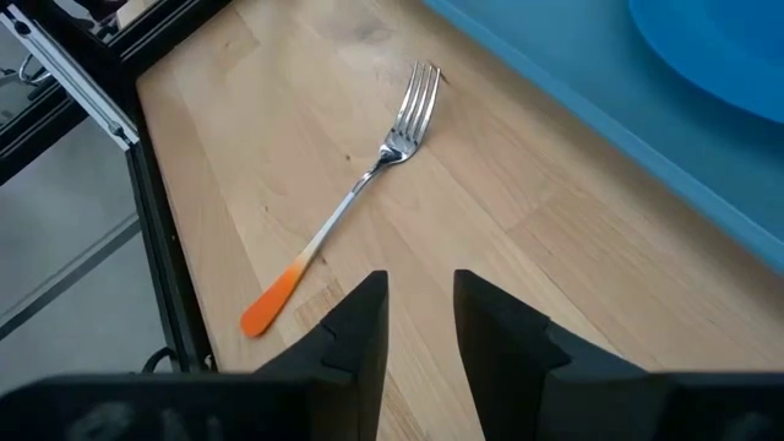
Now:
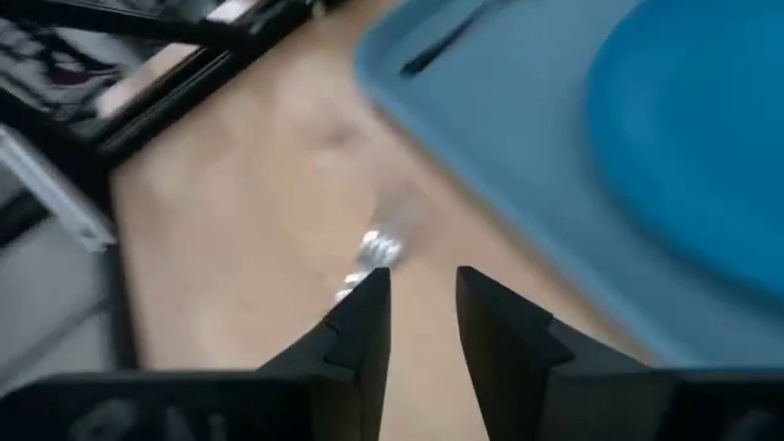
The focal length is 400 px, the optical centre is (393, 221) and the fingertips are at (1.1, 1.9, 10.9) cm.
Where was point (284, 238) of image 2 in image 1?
[311, 127]
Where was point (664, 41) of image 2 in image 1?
out of view
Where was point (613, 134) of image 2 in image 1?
out of view
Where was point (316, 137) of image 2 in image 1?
[341, 33]
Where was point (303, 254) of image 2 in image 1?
[330, 140]
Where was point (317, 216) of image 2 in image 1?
[344, 105]
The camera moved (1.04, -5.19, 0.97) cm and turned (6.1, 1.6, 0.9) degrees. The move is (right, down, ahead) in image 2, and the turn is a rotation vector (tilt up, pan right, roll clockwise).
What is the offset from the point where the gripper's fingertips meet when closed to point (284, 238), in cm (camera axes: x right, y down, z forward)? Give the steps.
Same point in image 1: (311, 127)
Lens distortion: small
With the camera's turn undone = (311, 127) rotated by (-6.1, -1.6, -0.9) degrees = (300, 172)
Shift in y = 172 − 238 = -66 px
Pixels from centre = 172 − 221 = -49 px
Depth = (focal length × move down − pixels from centre × move ahead) / shift = (400 × (-5.19) − (-49) × 0.97) / (-66) = (-2076 − (-47.53)) / (-66) = -2028.47 / (-66) = 30.7 cm
Right of the camera = (x − centre x) × depth / focal length = (284 − 393) × 30.7 / 400 = -8.4 cm
Down from the camera = (y − centre y) × depth / focal length = (238 − 221) × 30.7 / 400 = 1.3 cm
From the fingertips = (right, down, depth) − fingertips = (-8.4, 1.3, 30.7) − (1.1, 1.9, 10.9) = (-9.5, -0.6, 19.8) cm
Would closing now pinch that exact spot? no
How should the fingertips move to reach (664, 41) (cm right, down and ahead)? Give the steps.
Same point in image 1: out of view, so can't triangulate
Estimated depth ≈ 24.8 cm
Right of the camera ≈ 17.1 cm
Down from the camera ≈ -11.4 cm
From the fingertips = (right, down, depth) − fingertips = (17.1, -11.4, 24.8) − (1.1, 1.9, 10.9) = (16.0, -13.3, 13.9) cm
Would closing now pinch that exact spot? no
